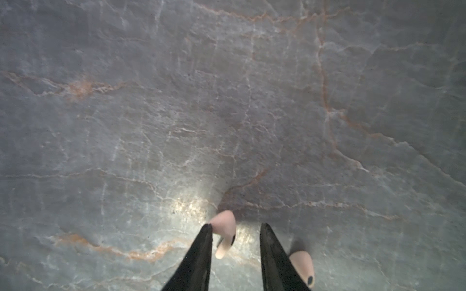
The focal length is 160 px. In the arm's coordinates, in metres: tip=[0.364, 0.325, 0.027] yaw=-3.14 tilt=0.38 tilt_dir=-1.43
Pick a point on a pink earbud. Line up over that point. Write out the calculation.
Pink earbud: pixel (224, 231)
Going straight down, the gripper lands at: (235, 228)
Offset right in the picture ≈ -0.007 m
Offset up in the picture ≈ -0.001 m
Picture right, in the arm's axes = (cos(yaw), sin(yaw)) = (cos(-3.14), sin(-3.14)) = (-1.000, -0.002)
Picture up, in the arm's axes = (-sin(yaw), cos(yaw)) = (0.002, -1.000)
Move = offset right × picture right + offset up × picture up = -0.007 × (-1.000, -0.002) + (-0.001) × (0.002, -1.000) = (0.007, 0.001) m
Goal = tip + move = (0.364, 0.325) + (0.007, 0.001) = (0.371, 0.326) m
Distance to move = √(0.007² + 0.001²) = 0.007 m
Already lined up (within 0.02 m)? 0.007 < 0.02, so yes
